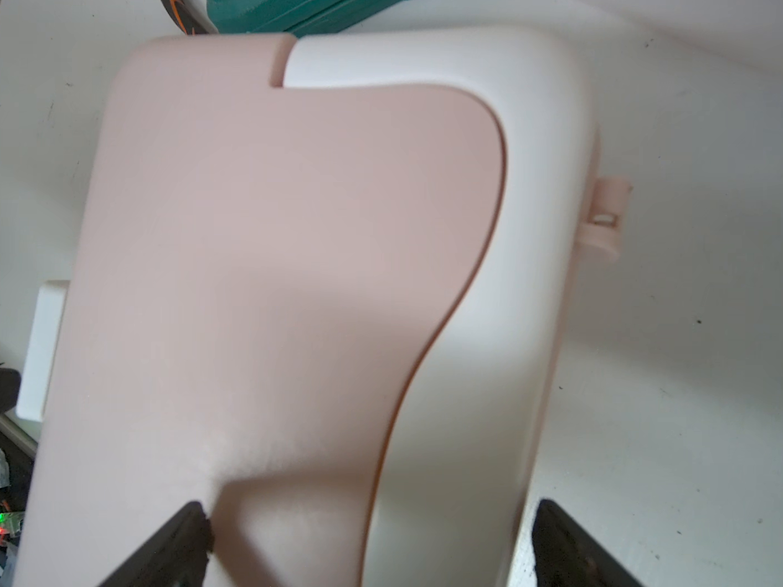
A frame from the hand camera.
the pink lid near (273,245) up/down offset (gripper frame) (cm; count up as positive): +6.0
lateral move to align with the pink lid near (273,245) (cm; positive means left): +2.4
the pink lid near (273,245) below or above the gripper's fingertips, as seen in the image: above
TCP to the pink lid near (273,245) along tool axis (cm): 3.0
